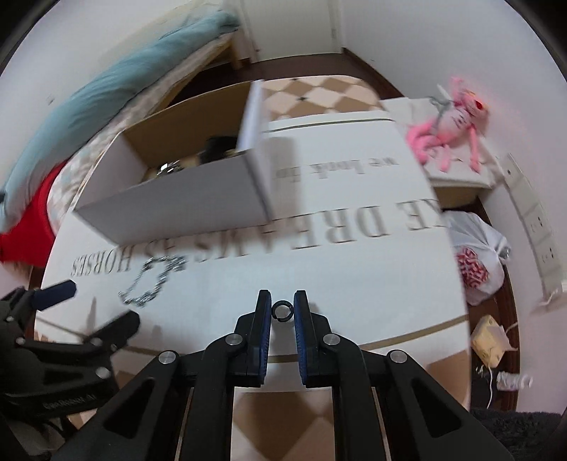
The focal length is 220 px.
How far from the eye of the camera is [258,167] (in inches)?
4.99

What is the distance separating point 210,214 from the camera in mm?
154

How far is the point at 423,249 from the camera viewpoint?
0.450 ft

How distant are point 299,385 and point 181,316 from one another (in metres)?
0.10

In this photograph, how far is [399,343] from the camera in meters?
0.11

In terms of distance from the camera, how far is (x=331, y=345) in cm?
7.2

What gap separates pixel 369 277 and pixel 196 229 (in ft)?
0.45

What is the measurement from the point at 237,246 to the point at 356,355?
121 millimetres

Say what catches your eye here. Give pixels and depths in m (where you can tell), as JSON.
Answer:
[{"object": "pink plush toy", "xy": [450, 124], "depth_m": 0.450}, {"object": "box", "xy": [184, 199], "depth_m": 0.136}, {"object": "plastic bag", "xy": [475, 259]}, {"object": "small dark ring", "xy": [282, 311]}, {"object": "teal blanket", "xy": [106, 85]}, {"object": "red cloth", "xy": [25, 220]}]

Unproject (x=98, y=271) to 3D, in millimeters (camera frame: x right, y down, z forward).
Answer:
(-208, 34, 181)

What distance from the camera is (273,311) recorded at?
129 mm

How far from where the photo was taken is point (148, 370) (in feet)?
0.17

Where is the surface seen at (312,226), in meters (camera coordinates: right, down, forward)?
(0.023, -0.011, 0.162)

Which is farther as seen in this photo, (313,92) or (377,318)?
(313,92)

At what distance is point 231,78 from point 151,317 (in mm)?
2048

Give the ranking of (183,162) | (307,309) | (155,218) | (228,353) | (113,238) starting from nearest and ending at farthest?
(228,353) < (307,309) < (155,218) < (113,238) < (183,162)

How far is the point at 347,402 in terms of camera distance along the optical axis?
0.04 m

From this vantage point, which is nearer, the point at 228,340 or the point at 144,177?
the point at 228,340
